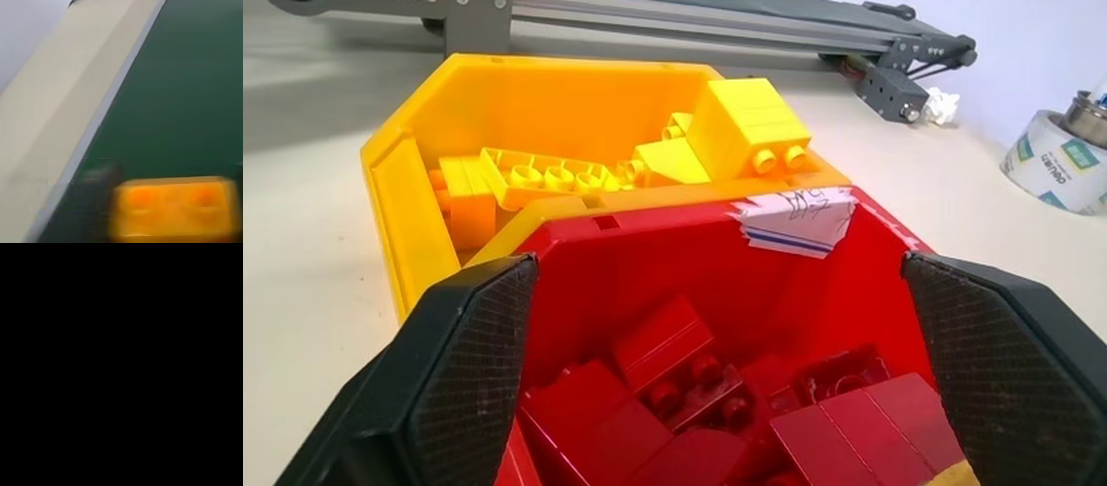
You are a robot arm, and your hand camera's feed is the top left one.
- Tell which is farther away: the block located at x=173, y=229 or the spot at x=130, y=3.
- the spot at x=130, y=3
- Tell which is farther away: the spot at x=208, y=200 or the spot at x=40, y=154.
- the spot at x=40, y=154
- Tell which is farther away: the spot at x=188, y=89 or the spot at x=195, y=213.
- the spot at x=188, y=89
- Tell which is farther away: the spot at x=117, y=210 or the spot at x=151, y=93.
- the spot at x=151, y=93
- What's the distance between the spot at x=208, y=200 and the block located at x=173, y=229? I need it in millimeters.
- 13 millimeters
